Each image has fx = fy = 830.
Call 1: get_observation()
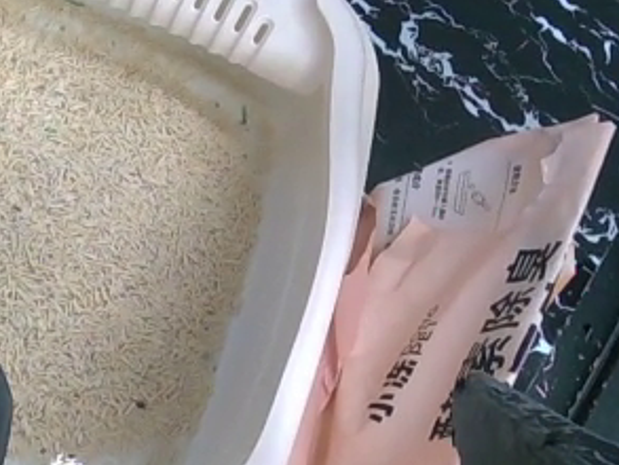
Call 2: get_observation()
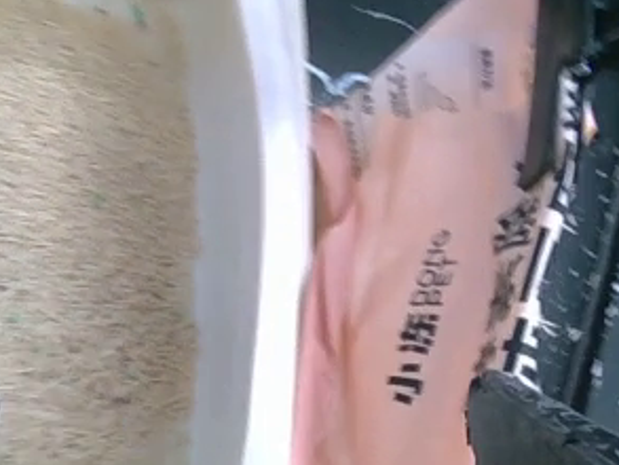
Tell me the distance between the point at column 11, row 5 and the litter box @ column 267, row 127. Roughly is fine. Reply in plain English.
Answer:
approx 20 cm
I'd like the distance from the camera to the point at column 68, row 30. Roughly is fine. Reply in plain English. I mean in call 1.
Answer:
The camera is 49 cm from the point at column 68, row 30.
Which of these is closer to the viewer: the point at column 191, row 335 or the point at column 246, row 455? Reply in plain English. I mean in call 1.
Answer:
It looks like the point at column 246, row 455 is nearer.
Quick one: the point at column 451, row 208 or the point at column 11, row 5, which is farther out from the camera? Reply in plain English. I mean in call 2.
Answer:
The point at column 11, row 5 is farther.
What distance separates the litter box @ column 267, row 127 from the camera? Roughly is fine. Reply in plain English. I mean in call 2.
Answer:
Around 27 cm.
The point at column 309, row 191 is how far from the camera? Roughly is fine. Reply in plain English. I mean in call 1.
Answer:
Roughly 42 cm from the viewpoint.
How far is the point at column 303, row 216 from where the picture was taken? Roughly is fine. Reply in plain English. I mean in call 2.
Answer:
Its depth is about 26 cm.
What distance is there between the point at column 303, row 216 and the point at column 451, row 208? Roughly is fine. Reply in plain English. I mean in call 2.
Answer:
About 7 cm apart.
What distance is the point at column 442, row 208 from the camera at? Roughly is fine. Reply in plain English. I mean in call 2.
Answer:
Approximately 31 cm.
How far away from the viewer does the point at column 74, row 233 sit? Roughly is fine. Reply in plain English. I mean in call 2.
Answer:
Looks like 37 cm.
